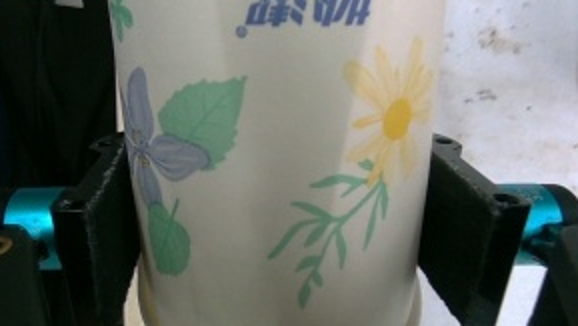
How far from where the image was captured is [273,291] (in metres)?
0.078

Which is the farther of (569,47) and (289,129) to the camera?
(569,47)

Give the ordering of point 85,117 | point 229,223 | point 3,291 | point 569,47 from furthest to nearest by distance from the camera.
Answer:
point 85,117 → point 569,47 → point 229,223 → point 3,291

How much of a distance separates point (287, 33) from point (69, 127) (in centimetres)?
28.0

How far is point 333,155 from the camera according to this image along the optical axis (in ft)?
0.237

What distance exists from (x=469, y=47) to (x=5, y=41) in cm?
30.5

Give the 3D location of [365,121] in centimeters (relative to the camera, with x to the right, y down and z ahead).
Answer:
(1.2, -0.7, 7.3)

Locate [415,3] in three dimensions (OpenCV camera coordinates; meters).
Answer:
(0.019, -0.025, 0.072)

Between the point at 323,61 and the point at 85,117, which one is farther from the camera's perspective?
the point at 85,117

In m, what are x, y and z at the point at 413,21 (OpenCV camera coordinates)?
(0.019, -0.022, 0.073)

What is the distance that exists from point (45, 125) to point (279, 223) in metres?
0.283

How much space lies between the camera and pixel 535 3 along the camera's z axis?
246mm

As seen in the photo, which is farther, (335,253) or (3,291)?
(335,253)

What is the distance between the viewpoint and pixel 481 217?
0.080 m

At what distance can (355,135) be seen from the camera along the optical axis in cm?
7.3

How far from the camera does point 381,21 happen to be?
0.068 meters

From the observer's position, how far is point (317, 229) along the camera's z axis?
7.5 cm

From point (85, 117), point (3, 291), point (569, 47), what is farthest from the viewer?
point (85, 117)

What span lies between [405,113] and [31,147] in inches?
11.57

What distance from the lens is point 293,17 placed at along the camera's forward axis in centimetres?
6.4

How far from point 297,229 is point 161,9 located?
42 millimetres

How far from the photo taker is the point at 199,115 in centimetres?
6.9
